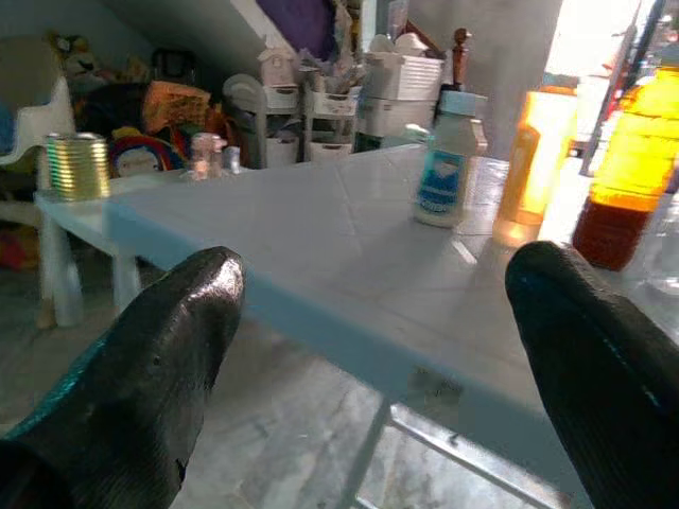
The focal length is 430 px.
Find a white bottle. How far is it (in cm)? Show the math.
Location: (458, 142)
Opposite edges: (437, 225), (470, 94)
Size in the image = sqrt((470 - 437)^2 + (225 - 94)^2) = 135 px
Real size ≈ 13.1 cm
Distance from the camera = focal length * real size / size in the image = 430 * 13.1 / 135 = 41.7 cm
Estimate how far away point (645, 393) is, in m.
0.061
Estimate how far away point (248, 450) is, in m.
1.028
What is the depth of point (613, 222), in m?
0.397
